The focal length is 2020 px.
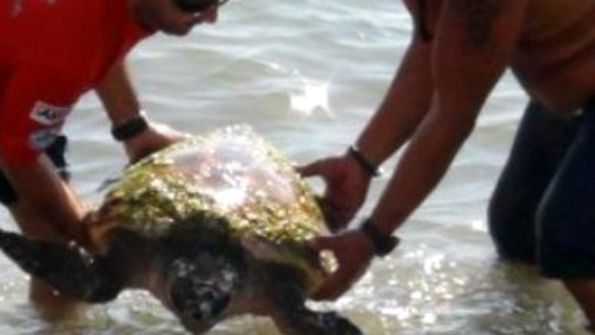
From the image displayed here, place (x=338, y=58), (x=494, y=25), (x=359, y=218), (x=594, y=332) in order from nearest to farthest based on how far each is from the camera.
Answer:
(x=494, y=25)
(x=594, y=332)
(x=359, y=218)
(x=338, y=58)

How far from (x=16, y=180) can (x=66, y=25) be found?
0.47m

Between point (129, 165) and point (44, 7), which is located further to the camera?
point (129, 165)

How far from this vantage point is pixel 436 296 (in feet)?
20.8

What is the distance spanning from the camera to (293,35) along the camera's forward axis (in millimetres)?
9295

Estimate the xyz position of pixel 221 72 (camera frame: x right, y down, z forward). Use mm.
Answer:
(-324, -404, 8637)

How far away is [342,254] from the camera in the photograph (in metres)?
5.20

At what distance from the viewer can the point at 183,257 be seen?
17.8 ft

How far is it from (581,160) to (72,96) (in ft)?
4.41

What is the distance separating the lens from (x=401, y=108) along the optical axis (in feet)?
18.4

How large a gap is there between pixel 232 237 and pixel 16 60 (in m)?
0.80

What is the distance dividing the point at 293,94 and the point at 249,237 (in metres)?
2.96

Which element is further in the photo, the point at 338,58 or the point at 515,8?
the point at 338,58

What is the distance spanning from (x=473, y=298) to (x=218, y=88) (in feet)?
8.06

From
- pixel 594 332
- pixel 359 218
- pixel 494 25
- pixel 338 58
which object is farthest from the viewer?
pixel 338 58

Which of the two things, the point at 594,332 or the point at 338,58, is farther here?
the point at 338,58

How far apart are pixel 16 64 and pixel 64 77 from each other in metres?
0.15

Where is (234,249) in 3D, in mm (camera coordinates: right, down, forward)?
(-170, 220, 5421)

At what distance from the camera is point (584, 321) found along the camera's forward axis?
599cm

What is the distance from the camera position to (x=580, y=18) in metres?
5.13

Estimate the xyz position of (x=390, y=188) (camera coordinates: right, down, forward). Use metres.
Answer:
(0.24, 0.05, 5.12)

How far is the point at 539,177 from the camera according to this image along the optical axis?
6.02m

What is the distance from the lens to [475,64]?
4.90 m
